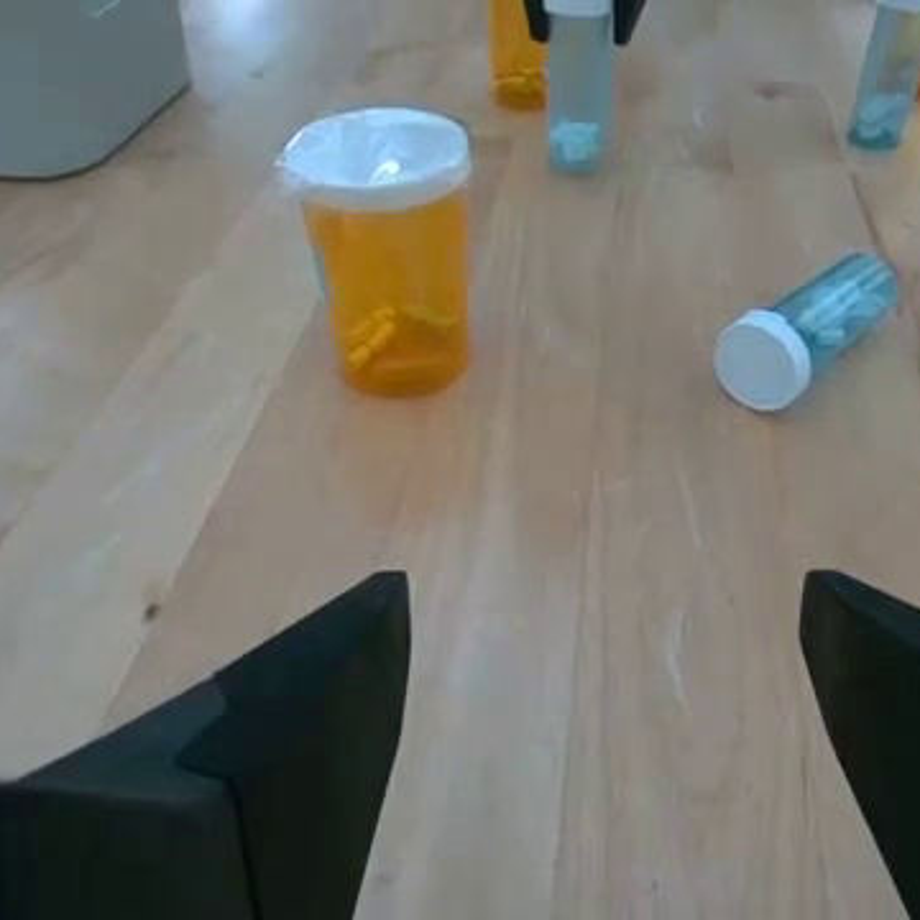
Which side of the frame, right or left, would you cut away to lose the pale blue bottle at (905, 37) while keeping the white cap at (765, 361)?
right

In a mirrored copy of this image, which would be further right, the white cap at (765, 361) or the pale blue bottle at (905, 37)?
the white cap

